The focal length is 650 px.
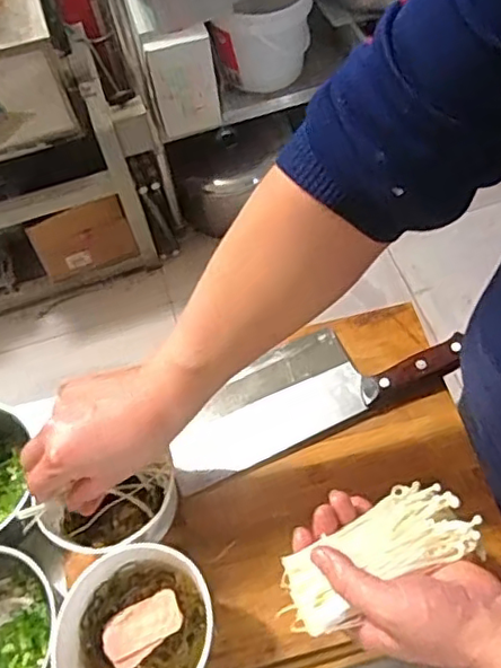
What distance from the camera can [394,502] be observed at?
53.1cm

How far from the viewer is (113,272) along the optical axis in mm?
1795

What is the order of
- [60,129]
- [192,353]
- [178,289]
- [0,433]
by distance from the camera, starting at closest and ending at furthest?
[192,353], [0,433], [60,129], [178,289]

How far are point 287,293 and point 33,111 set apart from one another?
1052mm

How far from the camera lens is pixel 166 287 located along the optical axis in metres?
1.804

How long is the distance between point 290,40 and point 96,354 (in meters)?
0.932

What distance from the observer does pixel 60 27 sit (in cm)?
140.6

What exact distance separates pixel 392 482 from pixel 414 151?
0.378 metres

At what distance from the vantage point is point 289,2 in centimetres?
137.4

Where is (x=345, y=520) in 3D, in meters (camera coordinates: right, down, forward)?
(0.076, 0.145, 0.530)

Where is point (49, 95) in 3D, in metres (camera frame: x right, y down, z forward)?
(-0.408, -0.484, 1.277)

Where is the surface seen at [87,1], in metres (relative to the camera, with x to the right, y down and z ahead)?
(-0.398, -0.809, 1.504)

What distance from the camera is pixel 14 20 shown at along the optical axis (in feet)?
3.596

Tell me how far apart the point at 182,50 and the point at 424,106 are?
110.2cm

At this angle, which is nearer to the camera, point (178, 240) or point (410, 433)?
point (410, 433)

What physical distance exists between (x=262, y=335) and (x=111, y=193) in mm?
1176

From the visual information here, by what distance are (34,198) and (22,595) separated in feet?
3.400

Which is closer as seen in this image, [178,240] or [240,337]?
[240,337]

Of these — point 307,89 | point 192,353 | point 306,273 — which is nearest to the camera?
point 306,273

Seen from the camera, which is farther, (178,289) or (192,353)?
(178,289)

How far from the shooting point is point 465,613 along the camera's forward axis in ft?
1.422

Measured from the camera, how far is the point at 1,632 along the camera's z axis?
626 millimetres

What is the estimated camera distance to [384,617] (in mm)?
433
